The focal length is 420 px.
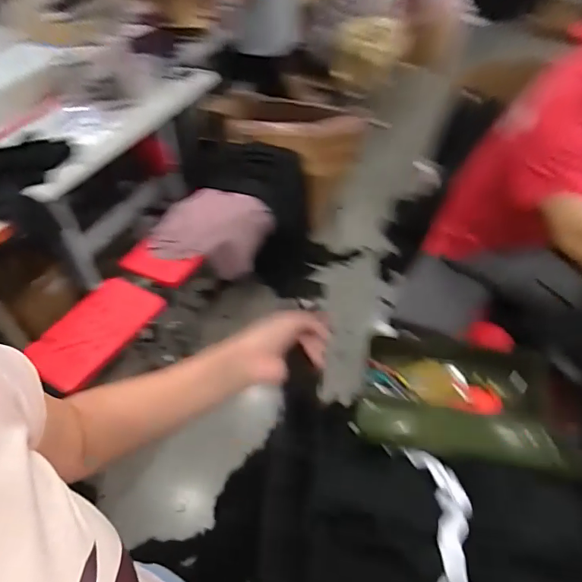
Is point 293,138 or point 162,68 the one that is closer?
point 162,68

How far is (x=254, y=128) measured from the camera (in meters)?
2.378

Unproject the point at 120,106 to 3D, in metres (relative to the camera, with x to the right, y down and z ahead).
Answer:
(-0.747, -0.776, 1.909)

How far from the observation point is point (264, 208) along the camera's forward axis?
184.1cm

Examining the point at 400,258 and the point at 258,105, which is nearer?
the point at 400,258

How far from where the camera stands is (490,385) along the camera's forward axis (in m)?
1.149

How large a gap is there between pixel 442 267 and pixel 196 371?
1.835 m

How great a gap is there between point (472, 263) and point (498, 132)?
0.390 m

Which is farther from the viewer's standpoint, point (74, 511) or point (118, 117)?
point (118, 117)

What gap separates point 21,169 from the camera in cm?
149.7

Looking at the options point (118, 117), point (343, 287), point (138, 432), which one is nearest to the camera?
point (138, 432)

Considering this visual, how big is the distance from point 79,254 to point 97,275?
12.7cm

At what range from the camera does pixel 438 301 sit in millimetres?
2126

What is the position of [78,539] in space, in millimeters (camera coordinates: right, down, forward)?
(-122, 143, 213)

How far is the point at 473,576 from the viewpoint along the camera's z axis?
0.741 metres

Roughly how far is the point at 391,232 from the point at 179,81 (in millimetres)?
1256

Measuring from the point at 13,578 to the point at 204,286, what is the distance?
1.941 m

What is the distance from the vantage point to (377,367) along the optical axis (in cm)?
115.2

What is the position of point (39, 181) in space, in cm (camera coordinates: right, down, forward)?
(-87.9, -37.0, 146.5)

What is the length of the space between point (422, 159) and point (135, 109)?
166.1cm

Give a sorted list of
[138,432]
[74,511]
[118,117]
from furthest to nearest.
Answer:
1. [118,117]
2. [138,432]
3. [74,511]

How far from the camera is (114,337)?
1.446 m

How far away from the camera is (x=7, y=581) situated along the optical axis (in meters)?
0.169
